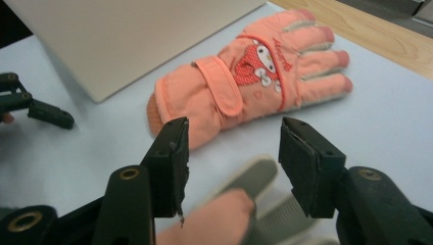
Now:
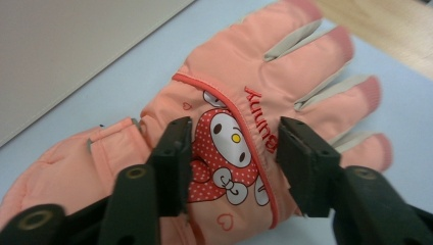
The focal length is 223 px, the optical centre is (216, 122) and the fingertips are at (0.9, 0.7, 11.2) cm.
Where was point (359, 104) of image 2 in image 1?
[333, 59]
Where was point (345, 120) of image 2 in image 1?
[324, 64]
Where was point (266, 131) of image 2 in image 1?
[283, 60]
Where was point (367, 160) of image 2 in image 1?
[335, 83]
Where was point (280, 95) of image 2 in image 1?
[290, 45]
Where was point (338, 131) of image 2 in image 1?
[320, 68]
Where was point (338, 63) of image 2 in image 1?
[322, 39]
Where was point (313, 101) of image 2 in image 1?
[307, 53]
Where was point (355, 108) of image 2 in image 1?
[331, 59]
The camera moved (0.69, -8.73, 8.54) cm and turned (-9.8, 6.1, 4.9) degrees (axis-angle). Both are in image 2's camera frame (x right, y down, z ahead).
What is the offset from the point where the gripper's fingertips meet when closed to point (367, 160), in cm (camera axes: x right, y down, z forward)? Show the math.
Match in image 1: (335, 83)
Lens distortion: small
With the camera's turn undone = (335, 83) rotated by (9.8, -6.1, -4.9) degrees = (306, 36)
Parallax in y = 36 - 160 = -124 px
Pixels from centre = 36 - 122 = -86 px
Depth = (focal length * move down - pixels from centre * move ahead) / parallax = (223 * (-8.73) - (-86) * 8.54) / (-124) = (-1946.79 - (-734.44)) / (-124) = -1212.35 / (-124) = 9.8 cm
Right of the camera = (x - centre x) * depth / focal length = (367 - 216) * 9.8 / 223 = 6.6 cm
Down from the camera = (y - centre y) * depth / focal length = (160 - 122) * 9.8 / 223 = 1.7 cm
From the fingertips = (right, down, depth) - fingertips = (6.6, 1.7, 9.8) - (0.9, 0.7, 11.2) = (5.7, 1.0, -1.4) cm
Between the fingers? no
